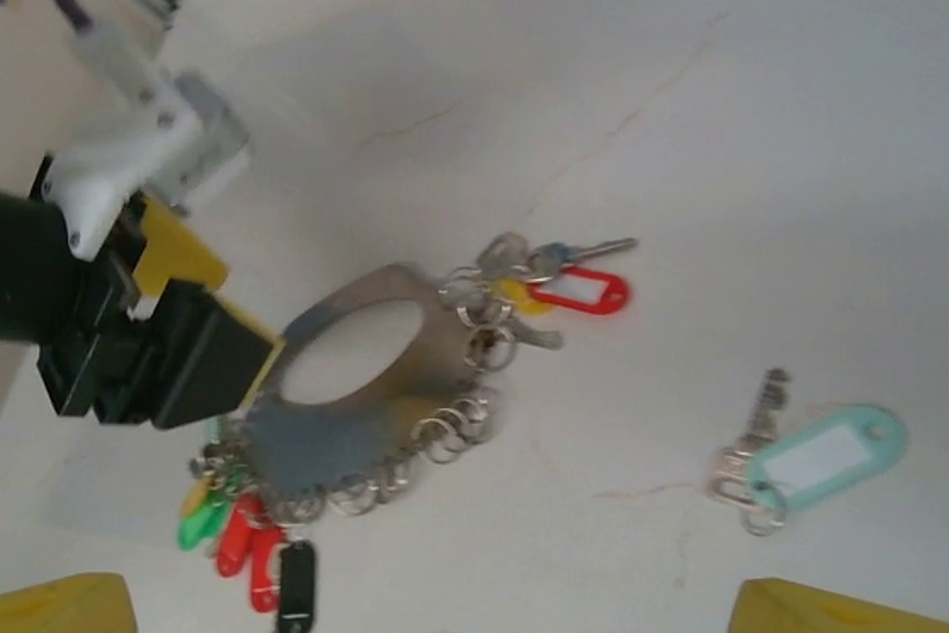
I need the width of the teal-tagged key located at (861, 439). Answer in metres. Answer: 0.023 m.
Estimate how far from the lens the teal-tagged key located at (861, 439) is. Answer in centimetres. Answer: 21.8 cm.
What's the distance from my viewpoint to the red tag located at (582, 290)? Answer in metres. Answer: 0.303 m.
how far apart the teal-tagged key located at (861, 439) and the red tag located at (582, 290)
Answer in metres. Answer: 0.126 m.
